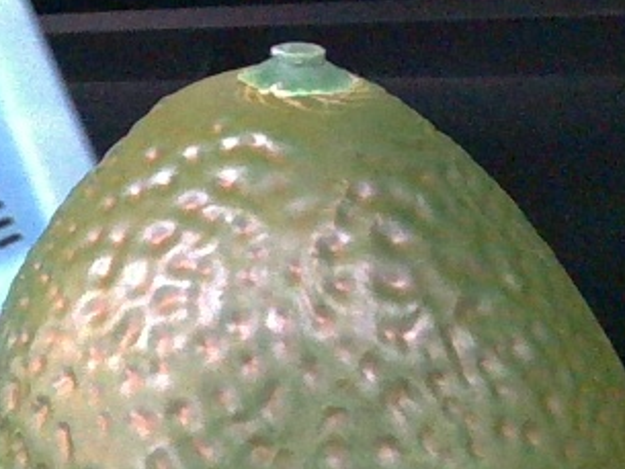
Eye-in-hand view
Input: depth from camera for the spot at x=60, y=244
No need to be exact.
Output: 3 inches
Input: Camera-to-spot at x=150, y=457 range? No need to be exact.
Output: 2 inches
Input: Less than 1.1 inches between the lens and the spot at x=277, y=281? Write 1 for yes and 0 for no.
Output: 0
